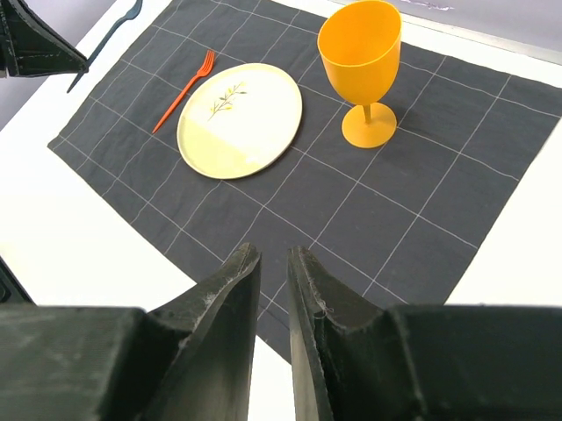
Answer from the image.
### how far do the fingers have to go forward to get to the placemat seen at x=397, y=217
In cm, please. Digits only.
18.5

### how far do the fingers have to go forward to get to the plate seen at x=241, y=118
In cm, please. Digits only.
37.7

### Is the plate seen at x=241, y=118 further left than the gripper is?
Yes.

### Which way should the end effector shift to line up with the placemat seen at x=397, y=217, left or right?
right

